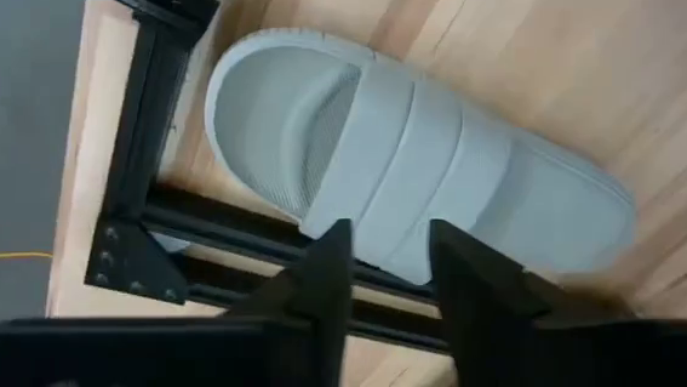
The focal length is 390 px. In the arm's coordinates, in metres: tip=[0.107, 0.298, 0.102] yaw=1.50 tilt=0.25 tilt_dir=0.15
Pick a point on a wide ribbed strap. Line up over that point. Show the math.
Wide ribbed strap: at (414, 163)
Where the gripper would land: (378, 132)
Error right in the image ≈ 0.015 m
Error up in the image ≈ -0.012 m
Image right, in the arm's axes = (cos(yaw), sin(yaw)) = (cos(1.50), sin(1.50)) = (0.071, 0.997)
Image up, in the arm's axes = (-sin(yaw), cos(yaw)) = (-0.997, 0.071)
Move = error right * image right + error up * image up = 0.015 * (0.071, 0.997) + (-0.012) * (-0.997, 0.071) = (0.013, 0.014) m
New position = tip + move = (0.107, 0.298) + (0.013, 0.014) = (0.120, 0.312) m
Length of the move = sqrt(0.013^2 + 0.014^2) = 0.019 m
Lined up before moving (within 0.02 m)? 0.019 < 0.02, so yes
